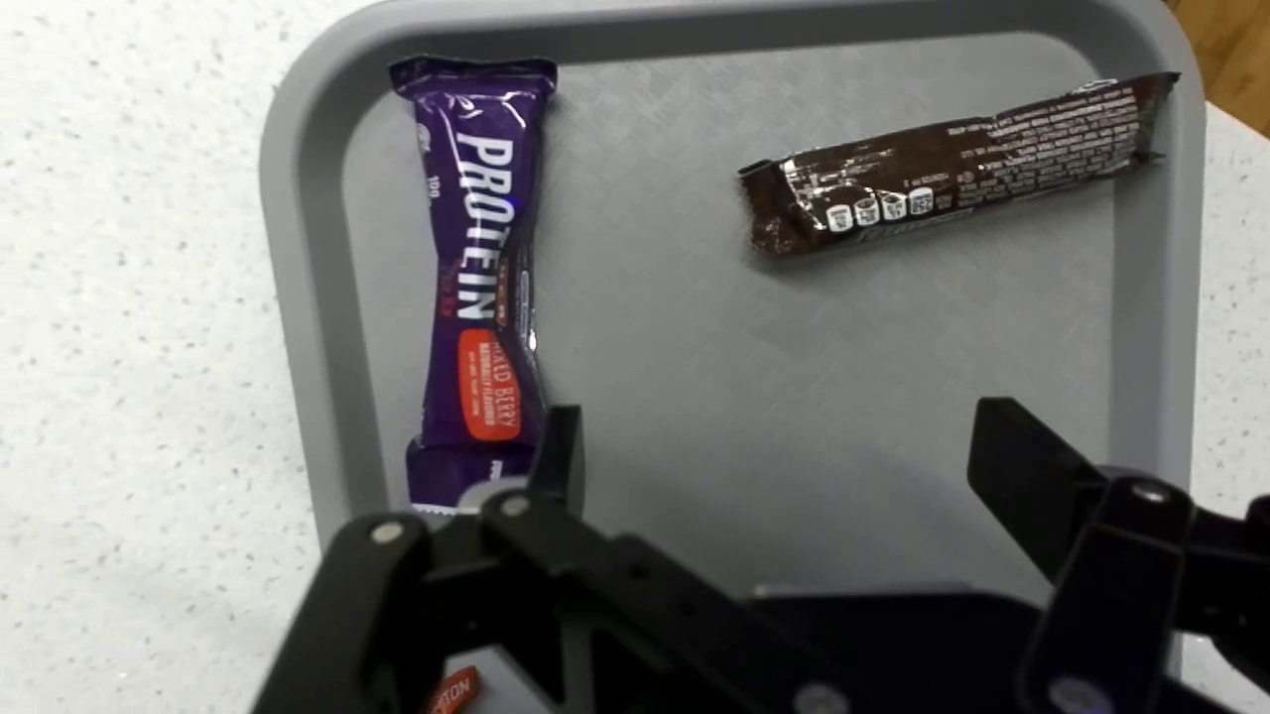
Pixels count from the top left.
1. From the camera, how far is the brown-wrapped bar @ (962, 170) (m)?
about 0.222 m
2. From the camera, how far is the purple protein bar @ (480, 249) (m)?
about 0.215 m
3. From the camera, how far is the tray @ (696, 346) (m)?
about 0.256 m
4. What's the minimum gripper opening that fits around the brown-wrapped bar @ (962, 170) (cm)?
about 2.8 cm
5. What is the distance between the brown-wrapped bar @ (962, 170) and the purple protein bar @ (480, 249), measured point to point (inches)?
about 5.8 in
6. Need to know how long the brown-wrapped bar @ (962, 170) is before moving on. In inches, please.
about 5.1 in
